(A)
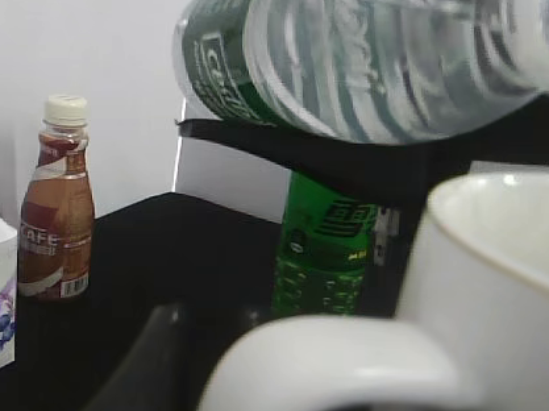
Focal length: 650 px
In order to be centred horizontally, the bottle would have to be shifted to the right.
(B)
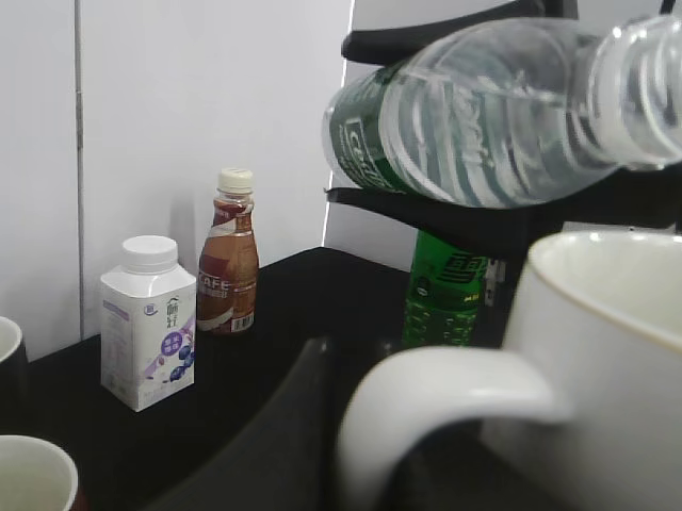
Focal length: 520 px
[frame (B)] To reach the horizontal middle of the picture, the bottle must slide right.
